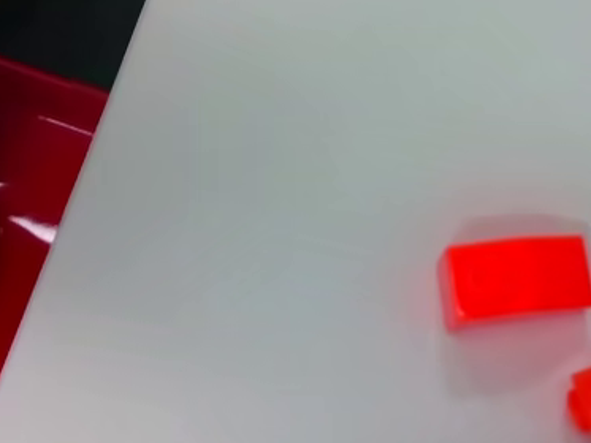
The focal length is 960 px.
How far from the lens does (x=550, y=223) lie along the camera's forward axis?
210 mm

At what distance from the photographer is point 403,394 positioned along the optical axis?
0.670ft

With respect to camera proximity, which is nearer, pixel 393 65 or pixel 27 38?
pixel 393 65

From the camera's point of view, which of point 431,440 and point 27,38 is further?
point 27,38

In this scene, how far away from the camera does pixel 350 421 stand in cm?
20.4

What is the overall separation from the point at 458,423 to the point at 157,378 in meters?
0.06

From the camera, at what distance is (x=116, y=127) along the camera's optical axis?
8.56 inches

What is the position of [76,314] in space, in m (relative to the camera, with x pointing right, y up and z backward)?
(-0.046, -0.020, -0.210)

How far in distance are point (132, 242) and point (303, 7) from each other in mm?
66

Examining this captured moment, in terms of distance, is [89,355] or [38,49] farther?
[38,49]

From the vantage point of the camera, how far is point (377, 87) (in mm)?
217

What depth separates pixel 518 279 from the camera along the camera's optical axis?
19.5cm

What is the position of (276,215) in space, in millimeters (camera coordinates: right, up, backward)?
(-4, 1, -213)

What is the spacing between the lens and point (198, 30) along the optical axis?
0.22 metres

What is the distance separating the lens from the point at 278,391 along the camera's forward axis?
0.675 feet

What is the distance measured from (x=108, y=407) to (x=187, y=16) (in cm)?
8.8

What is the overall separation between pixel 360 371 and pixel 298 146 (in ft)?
0.17

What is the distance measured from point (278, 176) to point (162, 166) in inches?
1.00

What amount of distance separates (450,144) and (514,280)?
0.04 meters

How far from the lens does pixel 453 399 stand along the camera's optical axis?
204 millimetres

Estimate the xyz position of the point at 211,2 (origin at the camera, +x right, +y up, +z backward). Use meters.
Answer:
(-0.019, 0.051, -0.223)
